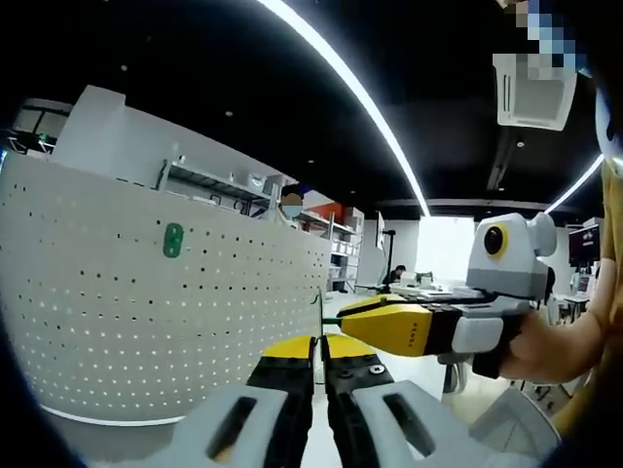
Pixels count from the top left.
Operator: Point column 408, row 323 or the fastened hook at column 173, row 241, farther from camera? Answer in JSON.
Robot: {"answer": "fastened hook at column 173, row 241"}
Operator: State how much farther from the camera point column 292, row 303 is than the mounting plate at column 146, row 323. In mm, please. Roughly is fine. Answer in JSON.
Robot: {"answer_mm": 227}
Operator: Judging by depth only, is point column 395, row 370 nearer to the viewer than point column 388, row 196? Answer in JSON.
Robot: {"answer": true}
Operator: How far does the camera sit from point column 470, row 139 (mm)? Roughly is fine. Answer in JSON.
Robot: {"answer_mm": 2040}
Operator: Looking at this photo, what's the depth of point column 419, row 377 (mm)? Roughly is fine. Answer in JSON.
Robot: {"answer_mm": 449}
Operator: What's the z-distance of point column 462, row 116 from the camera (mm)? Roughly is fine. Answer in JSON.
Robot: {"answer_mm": 1680}
